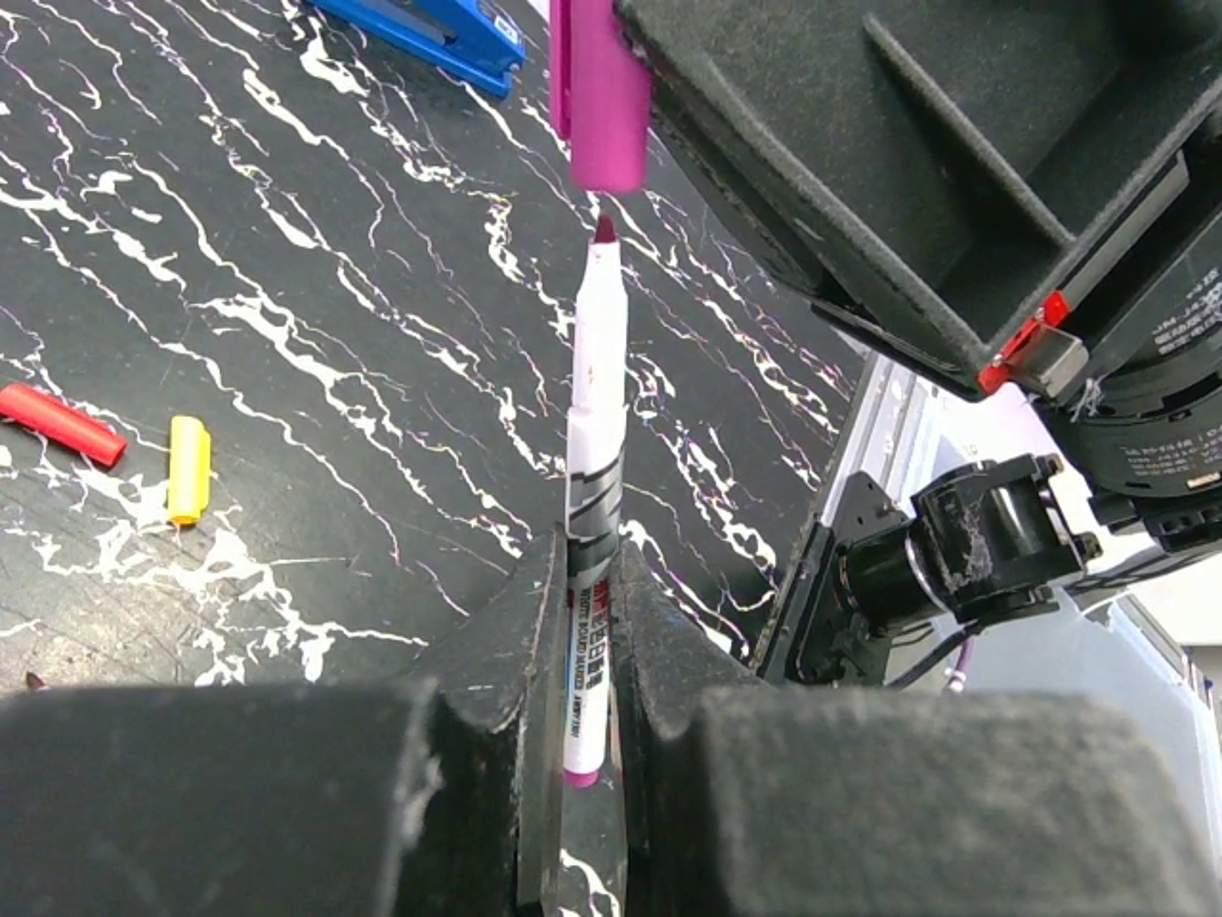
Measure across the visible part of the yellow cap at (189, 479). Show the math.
True size ≈ 4.3 cm
Endpoints: (189, 417), (189, 524)
Apparent size = 524 − 417 = 107 px
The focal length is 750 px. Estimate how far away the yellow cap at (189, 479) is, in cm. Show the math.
Depth = focal length × true size ÷ apparent size = 750 × 4.3 ÷ 107 = 30.1 cm
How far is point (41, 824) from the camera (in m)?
0.031
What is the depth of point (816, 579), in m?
0.485
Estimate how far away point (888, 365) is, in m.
0.685
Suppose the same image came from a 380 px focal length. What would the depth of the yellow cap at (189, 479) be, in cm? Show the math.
Depth = focal length × true size ÷ apparent size = 380 × 4.3 ÷ 107 = 15.3 cm
